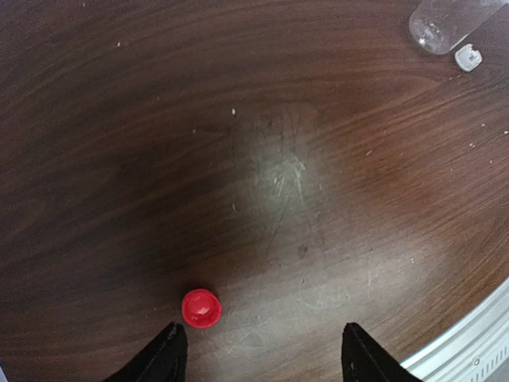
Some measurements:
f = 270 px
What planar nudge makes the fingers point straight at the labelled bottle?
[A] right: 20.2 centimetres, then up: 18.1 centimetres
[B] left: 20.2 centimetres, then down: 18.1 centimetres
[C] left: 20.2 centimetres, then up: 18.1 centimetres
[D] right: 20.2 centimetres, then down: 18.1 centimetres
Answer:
A
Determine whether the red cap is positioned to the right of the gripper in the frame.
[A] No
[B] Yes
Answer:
A
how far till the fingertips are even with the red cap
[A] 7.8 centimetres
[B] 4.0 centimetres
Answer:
A
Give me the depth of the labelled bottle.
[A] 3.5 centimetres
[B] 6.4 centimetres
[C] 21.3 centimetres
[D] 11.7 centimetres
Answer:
C
